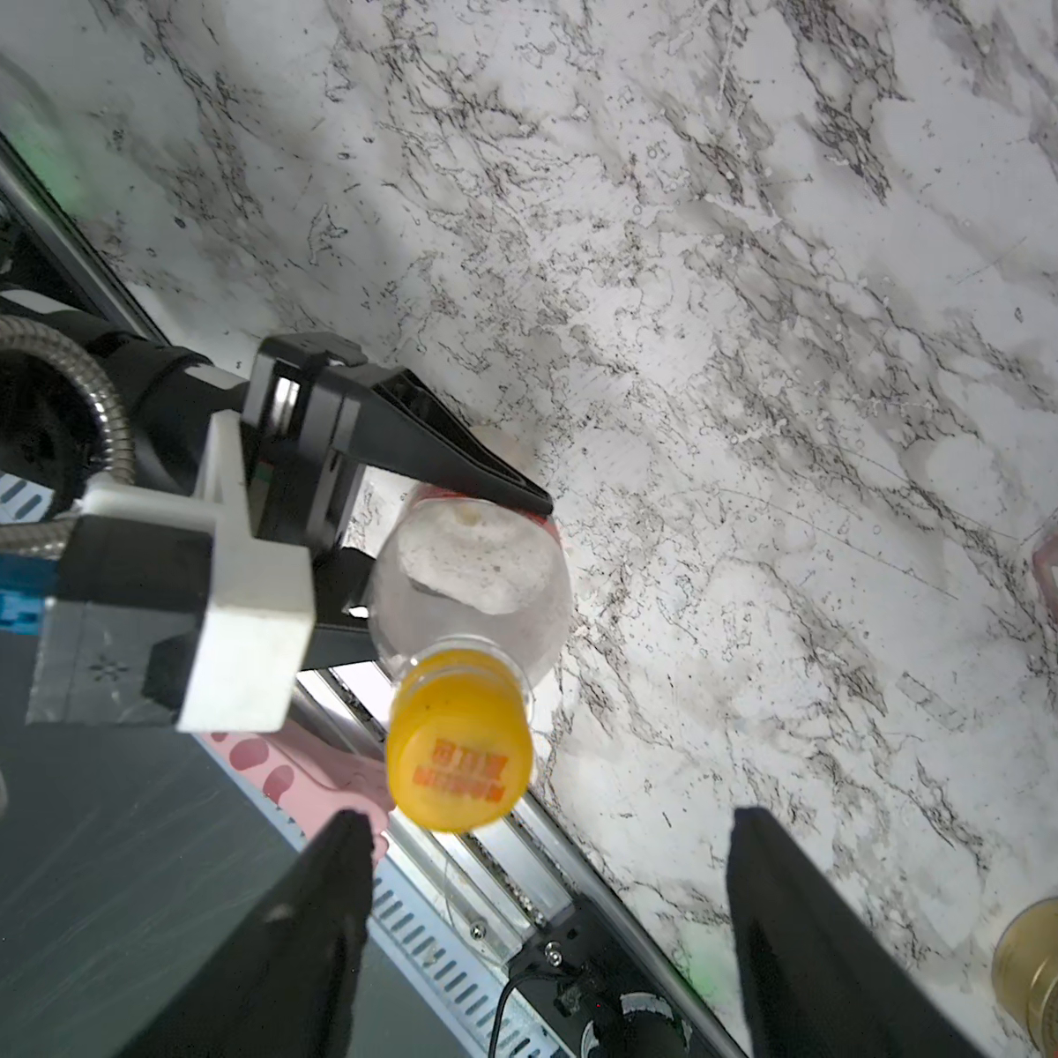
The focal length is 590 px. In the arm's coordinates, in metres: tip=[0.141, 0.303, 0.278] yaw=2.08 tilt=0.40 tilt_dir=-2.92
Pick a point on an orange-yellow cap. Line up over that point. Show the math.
Orange-yellow cap: pixel (460, 743)
Going straight down, the gripper lands at: (547, 764)
Offset right in the image ≈ -0.018 m
Offset up in the image ≈ 0.005 m
Image right, in the arm's axes = (cos(yaw), sin(yaw)) = (cos(2.08), sin(2.08)) = (-0.487, 0.873)
Image up, in the arm's axes = (-sin(yaw), cos(yaw)) = (-0.873, -0.487)
Move = offset right * image right + offset up * image up = -0.018 * (-0.487, 0.873) + 0.005 * (-0.873, -0.487) = (0.004, -0.018) m
Goal = tip + move = (0.141, 0.303) + (0.004, -0.018) = (0.145, 0.285) m
Distance to move = sqrt(0.004^2 + (-0.018)^2) = 0.018 m
Lined up before moving (within 0.02 m)? 0.018 < 0.02, so yes
